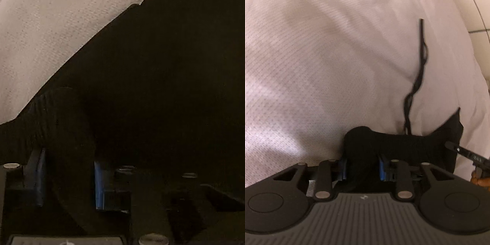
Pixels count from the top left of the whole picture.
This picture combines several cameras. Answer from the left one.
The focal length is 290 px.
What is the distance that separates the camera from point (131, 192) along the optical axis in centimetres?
8.4

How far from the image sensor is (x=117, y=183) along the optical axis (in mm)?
91

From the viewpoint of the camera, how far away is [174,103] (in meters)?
0.146

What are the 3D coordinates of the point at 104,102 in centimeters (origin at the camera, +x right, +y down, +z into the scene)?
(-0.9, -1.0, 15.3)

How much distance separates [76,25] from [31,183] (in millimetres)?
140

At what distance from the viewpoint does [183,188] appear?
0.085 m

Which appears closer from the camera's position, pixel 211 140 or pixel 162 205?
pixel 162 205

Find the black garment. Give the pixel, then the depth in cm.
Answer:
[207, 79], 14.3 cm

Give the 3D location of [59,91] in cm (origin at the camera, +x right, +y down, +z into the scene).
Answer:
(-3.4, -1.7, 15.4)

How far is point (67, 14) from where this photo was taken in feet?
0.657

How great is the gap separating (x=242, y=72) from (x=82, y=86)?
0.281ft

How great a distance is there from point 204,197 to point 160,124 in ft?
0.229

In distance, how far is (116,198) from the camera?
88 mm

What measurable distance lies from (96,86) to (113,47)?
24 millimetres

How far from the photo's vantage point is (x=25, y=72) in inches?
8.04

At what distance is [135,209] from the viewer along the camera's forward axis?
2.89 inches

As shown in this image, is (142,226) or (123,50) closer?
(142,226)
